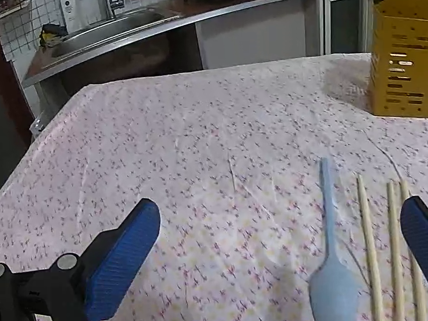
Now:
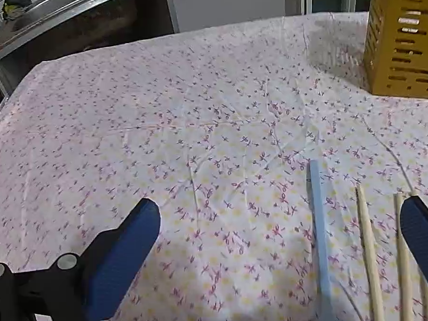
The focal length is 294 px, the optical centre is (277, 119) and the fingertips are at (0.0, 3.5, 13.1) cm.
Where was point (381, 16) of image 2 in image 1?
[377, 52]
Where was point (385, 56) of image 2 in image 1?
[382, 84]
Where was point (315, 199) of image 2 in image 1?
[325, 184]
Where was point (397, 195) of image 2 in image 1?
[389, 183]
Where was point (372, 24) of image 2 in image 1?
[373, 60]
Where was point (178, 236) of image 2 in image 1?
[220, 208]
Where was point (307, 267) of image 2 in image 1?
[318, 229]
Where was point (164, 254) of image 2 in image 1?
[208, 220]
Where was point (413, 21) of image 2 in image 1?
[402, 54]
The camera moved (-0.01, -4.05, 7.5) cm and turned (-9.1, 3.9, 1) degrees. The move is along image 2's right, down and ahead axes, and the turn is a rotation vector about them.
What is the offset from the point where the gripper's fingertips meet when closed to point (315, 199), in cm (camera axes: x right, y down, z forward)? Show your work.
Match in image 1: (325, 184)
Lens distortion: small
Without the rotation = (325, 184) rotated by (9.1, -3.9, -1) degrees = (304, 135)
Parallax in y = 135 - 199 = -64 px
Pixels from centre = 135 - 119 = 16 px
Depth = (focal length × move down - pixels from centre × move ahead) / parallax = (294 × (-4.05) - 16 × 7.5) / (-64) = (-1190.7 - 120) / (-64) = -1310.7 / (-64) = 20.5 cm
Right of the camera ≈ 2.7 cm
Down from the camera ≈ 5.8 cm
Offset = (right, down, depth) - fingertips = (2.7, 5.8, 20.5) - (0.0, 3.5, 13.1) = (2.7, 2.3, 7.4) cm
Between the fingers? no
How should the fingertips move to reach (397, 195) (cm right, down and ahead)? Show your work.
Match in image 1: (389, 183)
Lens distortion: noticeable, but triangulation still works here
Without the rotation = (389, 183) rotated by (9.1, -3.9, -1) degrees = (365, 133)
Parallax in y = 133 - 195 = -62 px
Pixels from centre = 133 - 119 = 14 px
Depth = (focal length × move down - pixels from centre × move ahead) / parallax = (294 × (-4.05) - 14 × 7.5) / (-62) = (-1190.7 - 105) / (-62) = -1295.7 / (-62) = 20.9 cm
Right of the camera ≈ 9.4 cm
Down from the camera ≈ 6.0 cm
Offset = (right, down, depth) - fingertips = (9.4, 6.0, 20.9) - (0.0, 3.5, 13.1) = (9.4, 2.5, 7.8) cm
Between the fingers? no
